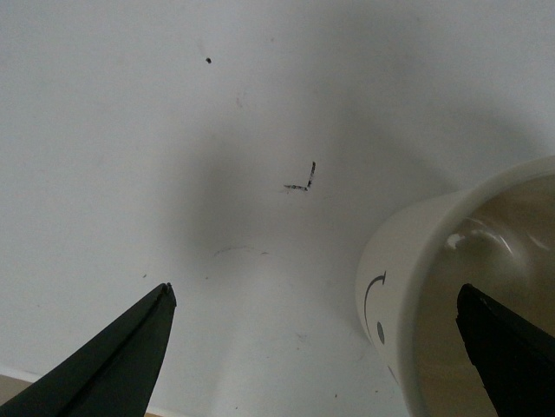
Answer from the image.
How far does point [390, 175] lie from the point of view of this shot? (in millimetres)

167

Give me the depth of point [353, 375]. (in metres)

0.161

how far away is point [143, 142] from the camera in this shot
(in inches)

6.8

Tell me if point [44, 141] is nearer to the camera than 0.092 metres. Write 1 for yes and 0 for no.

0

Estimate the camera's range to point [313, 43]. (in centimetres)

17.5

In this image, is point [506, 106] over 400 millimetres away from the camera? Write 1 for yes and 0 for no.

0

